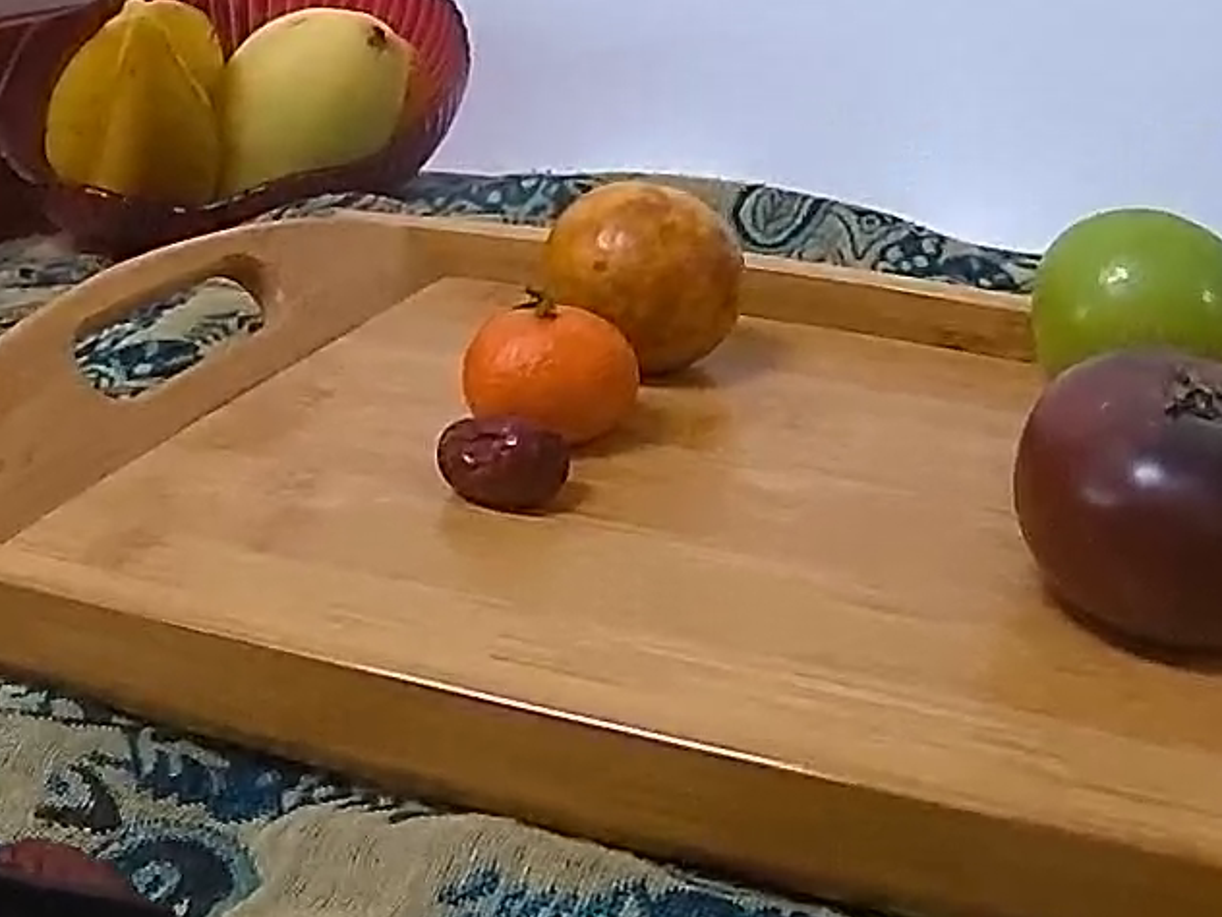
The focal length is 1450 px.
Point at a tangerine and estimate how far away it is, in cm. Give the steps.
Pixel: (559, 366)
Endpoints: (471, 342), (637, 394)
Apparent size = √((637 − 471)² + (394 − 342)²) = 174 px
Real size ≈ 4.0 cm
Depth = focal length × real size / apparent size = 1450 × 4.0 / 174 = 33.3 cm
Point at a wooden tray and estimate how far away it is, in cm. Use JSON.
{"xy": [785, 647], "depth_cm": 26.1}
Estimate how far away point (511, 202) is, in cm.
55.9
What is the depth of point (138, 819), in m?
0.23
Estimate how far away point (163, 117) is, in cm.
52.3
